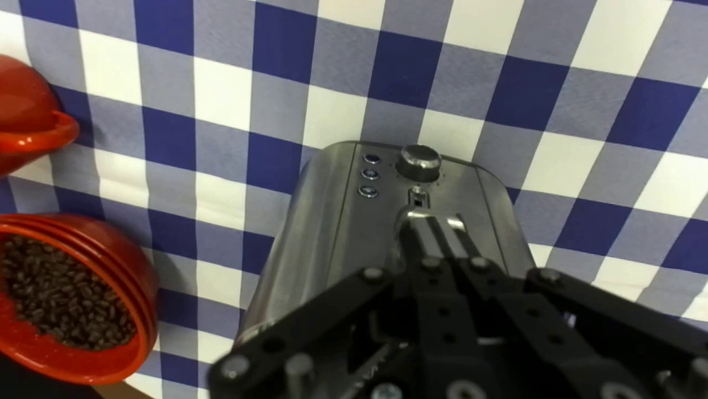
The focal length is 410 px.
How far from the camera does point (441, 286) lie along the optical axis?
0.383 ft

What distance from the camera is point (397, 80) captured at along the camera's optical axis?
0.884 feet

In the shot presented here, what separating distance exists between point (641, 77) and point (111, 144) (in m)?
0.38

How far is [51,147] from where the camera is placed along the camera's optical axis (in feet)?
0.87

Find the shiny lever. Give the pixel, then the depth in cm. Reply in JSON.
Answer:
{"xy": [418, 193], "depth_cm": 22.7}

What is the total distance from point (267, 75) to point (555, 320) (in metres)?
0.24

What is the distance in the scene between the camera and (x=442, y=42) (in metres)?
0.26

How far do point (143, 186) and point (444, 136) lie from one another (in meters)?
0.24

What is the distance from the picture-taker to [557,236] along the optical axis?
308 mm

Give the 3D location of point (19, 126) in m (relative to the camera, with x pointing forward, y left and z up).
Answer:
(0.270, 0.223, 0.049)

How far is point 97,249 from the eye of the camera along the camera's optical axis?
0.29 metres

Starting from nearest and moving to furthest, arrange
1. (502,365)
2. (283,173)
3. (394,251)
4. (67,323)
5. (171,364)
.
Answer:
(502,365), (394,251), (283,173), (67,323), (171,364)

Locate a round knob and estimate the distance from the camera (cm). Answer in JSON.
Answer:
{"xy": [420, 162], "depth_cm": 23.4}

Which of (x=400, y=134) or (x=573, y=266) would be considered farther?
(x=573, y=266)

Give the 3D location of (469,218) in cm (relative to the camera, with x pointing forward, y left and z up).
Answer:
(21.3, -6.0, -1.0)

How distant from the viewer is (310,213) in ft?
0.72

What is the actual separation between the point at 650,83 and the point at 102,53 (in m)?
0.36

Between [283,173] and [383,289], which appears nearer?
[383,289]

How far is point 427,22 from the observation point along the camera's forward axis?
25.2cm
